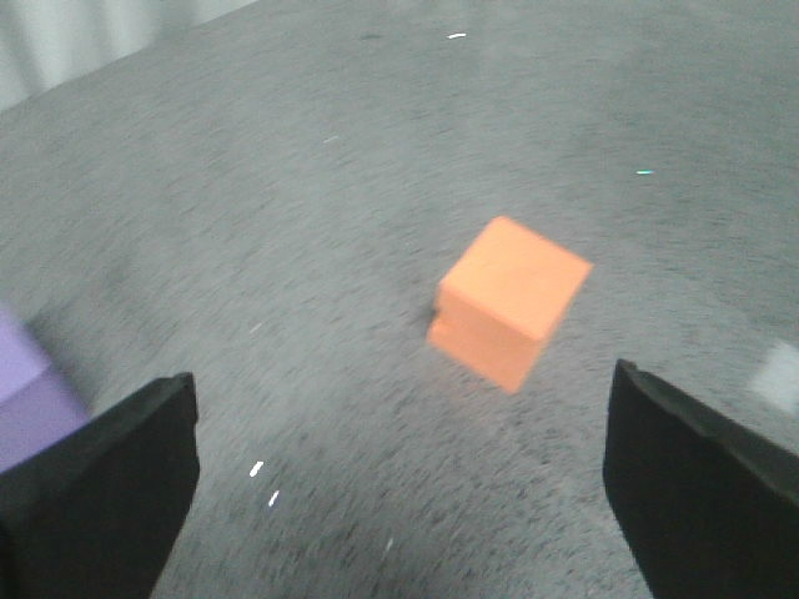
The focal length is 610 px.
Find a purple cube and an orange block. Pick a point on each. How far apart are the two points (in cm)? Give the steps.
Purple cube: at (43, 411), depth ≈ 29.2 cm
Orange block: at (503, 300), depth ≈ 31.5 cm
Difference across the image ≈ 22.8 cm
Depth difference = 31.5 - 29.2 = 2.3 cm
Total distance = sqrt(difference across the image^2 + depth difference^2) = sqrt(22.8^2 + 2.3^2) = 22.9 cm
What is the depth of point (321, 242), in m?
0.410
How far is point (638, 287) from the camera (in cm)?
40.3
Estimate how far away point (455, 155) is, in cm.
47.0
